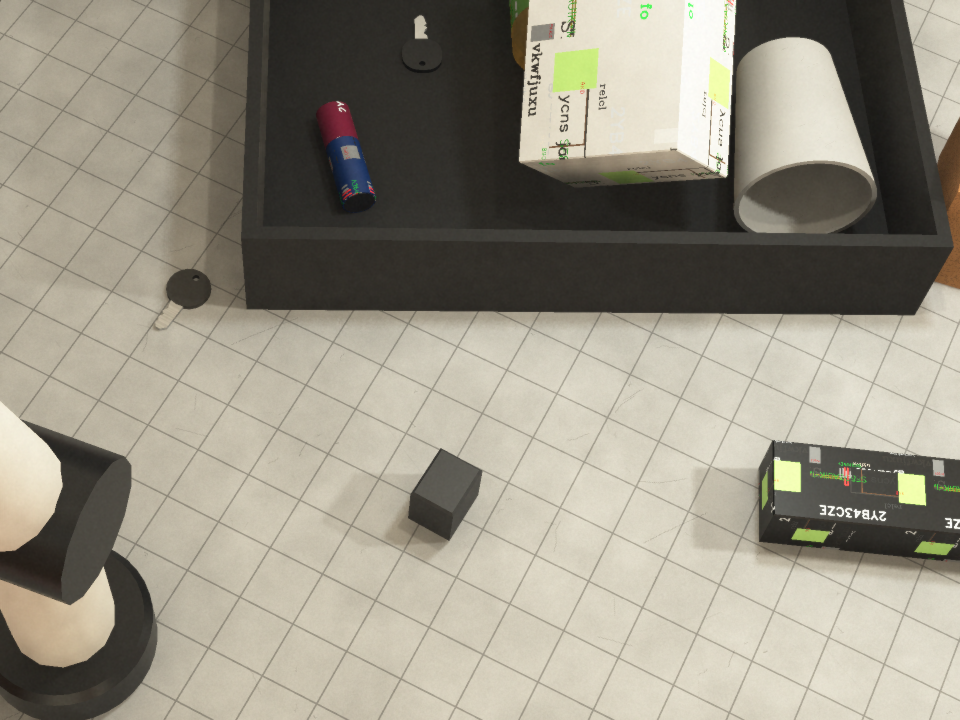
the battery near (345, 157) depth (from camera)	103.0 cm.
the block near (444, 494) depth	91.4 cm.
depth of the key near (184, 295)	99.8 cm.
pixel (561, 36) camera depth	97.3 cm.
depth reading for pixel (943, 255)	97.6 cm.
straight-line distance the block near (444, 494) to pixel (124, 26)	39.8 cm.
